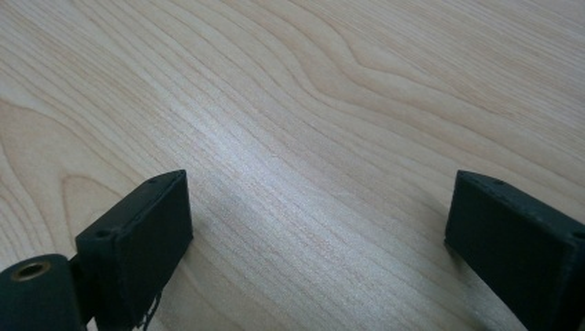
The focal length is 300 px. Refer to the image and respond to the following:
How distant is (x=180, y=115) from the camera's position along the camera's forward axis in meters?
0.124

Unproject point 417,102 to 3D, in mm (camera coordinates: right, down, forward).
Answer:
(53, -26, 125)

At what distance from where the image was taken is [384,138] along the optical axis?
117 millimetres

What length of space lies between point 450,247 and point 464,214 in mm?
24

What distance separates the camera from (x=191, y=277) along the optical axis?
0.308 ft

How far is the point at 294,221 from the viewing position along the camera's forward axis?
10.2cm

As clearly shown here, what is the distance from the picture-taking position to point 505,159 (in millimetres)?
112

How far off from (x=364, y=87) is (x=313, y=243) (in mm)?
71

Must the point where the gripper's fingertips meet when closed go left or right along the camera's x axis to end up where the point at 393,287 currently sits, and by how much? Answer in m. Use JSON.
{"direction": "right", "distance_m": 0.022}

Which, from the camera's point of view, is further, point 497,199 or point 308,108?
point 308,108

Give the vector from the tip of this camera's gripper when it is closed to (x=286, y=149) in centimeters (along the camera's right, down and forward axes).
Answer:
(-1.1, -1.3, 0.3)

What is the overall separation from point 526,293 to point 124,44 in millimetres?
176

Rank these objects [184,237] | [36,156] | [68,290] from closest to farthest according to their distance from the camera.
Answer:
[68,290] < [184,237] < [36,156]

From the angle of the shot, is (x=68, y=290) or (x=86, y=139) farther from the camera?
(x=86, y=139)

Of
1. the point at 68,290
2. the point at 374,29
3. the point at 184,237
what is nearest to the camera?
the point at 68,290

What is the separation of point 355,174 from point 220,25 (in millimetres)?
102

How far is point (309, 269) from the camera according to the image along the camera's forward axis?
9.5cm

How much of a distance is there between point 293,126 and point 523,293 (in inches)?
3.41

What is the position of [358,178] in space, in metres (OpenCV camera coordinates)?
(0.024, 0.005, 0.109)

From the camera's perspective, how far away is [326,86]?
130 millimetres

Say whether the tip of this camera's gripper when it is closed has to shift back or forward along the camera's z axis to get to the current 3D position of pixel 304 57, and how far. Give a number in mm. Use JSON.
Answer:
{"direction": "forward", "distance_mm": 26}

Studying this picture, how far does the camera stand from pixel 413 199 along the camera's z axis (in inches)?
4.14

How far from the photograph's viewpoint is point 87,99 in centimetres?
12.8

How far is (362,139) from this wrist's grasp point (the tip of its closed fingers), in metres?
0.025

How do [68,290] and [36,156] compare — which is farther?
[36,156]

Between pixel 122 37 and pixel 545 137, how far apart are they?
0.632ft

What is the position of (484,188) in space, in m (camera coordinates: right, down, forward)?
(0.047, 0.006, 0.072)
